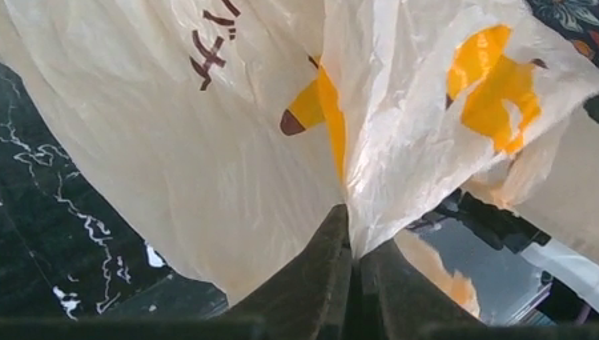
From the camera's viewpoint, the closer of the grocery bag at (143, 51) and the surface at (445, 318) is the surface at (445, 318).
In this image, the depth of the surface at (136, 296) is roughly 46.0 centimetres.
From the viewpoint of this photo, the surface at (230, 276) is 16.9 centimetres away.
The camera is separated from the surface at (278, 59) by 14.9 centimetres.
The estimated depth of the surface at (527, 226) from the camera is 47.7 centimetres.
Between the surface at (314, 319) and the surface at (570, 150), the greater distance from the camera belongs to the surface at (570, 150).
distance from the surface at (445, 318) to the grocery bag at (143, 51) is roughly 12.2 centimetres
